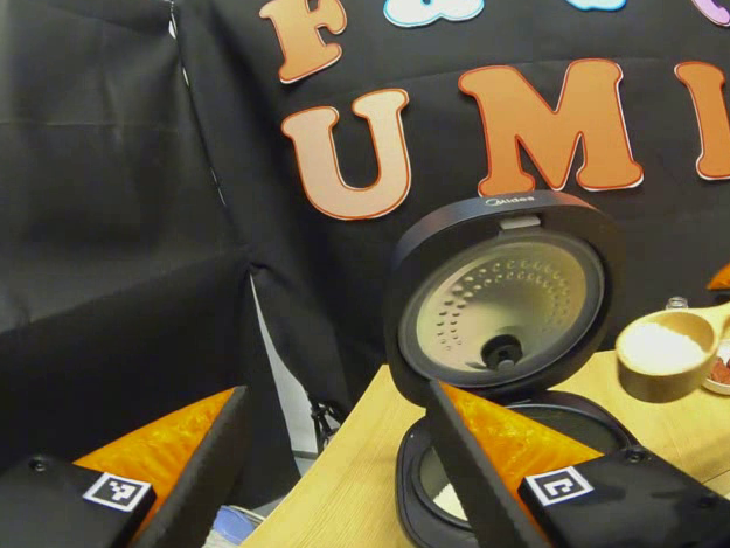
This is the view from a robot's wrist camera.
Of pixel column 468, row 248 and pixel column 271, row 402, the one nearer the lens is pixel column 468, row 248.
Given pixel column 314, row 259 and pixel column 132, row 471, the farther one from the lens is pixel column 314, row 259.
In the depth comparison of pixel column 48, row 265 and pixel column 318, row 368, the closer one is pixel column 48, row 265.
From the lens, pixel column 81, row 406 is about 0.512 metres away.
